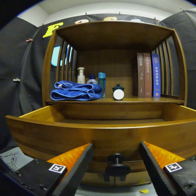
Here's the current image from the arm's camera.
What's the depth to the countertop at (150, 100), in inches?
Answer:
12.0 inches
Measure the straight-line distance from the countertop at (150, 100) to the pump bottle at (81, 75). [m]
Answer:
0.389 metres
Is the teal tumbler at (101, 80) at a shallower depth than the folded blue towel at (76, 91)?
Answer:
no
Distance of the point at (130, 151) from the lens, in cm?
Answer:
13.1 centimetres
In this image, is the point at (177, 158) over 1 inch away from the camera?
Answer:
yes
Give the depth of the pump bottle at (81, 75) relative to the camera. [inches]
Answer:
21.2 inches
